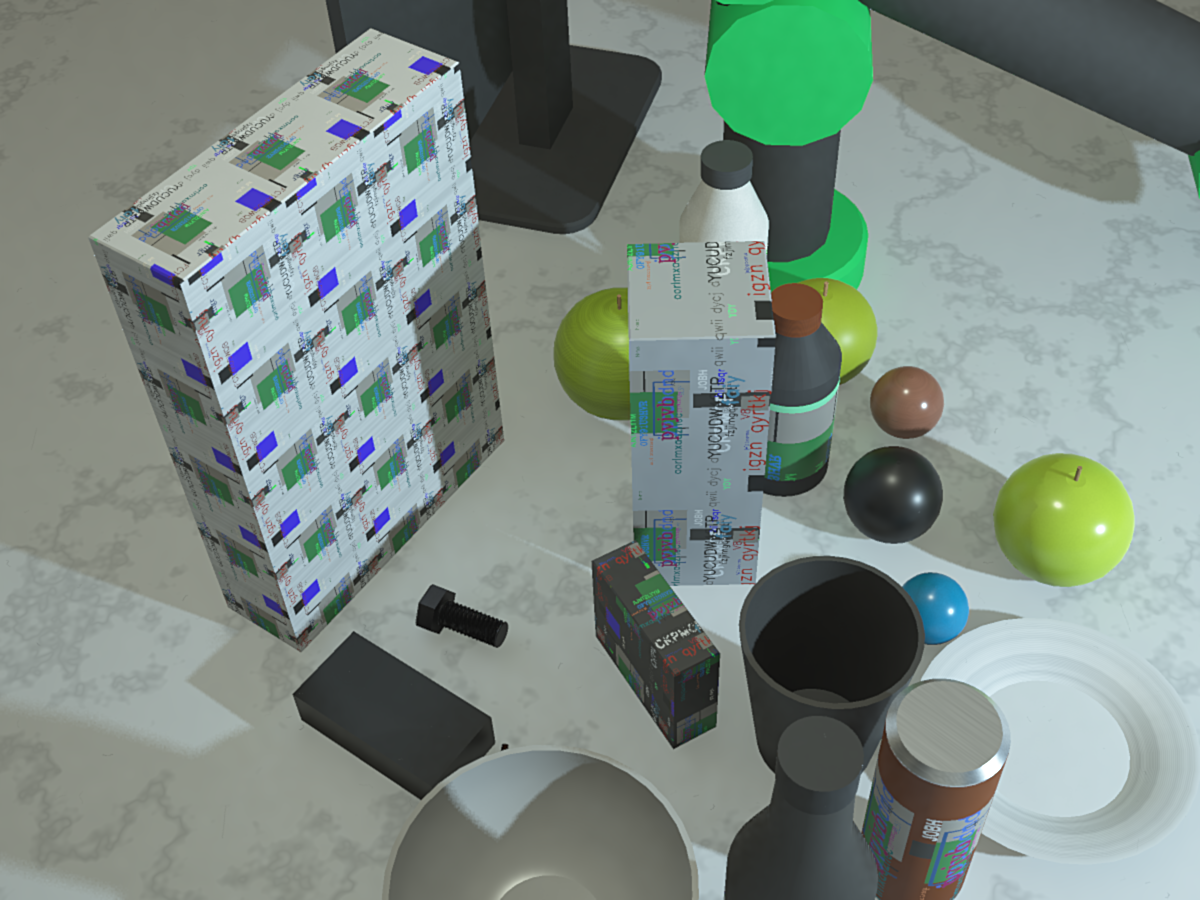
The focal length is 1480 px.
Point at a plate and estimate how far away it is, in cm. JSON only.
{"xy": [1079, 740], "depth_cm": 77.3}
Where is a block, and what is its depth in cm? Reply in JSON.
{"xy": [392, 716], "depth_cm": 76.9}
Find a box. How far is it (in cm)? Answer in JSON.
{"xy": [316, 329], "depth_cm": 71.4}
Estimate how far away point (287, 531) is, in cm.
76.6
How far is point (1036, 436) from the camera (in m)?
0.919
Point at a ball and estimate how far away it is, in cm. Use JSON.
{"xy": [906, 402], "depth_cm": 88.8}
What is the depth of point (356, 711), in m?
0.772
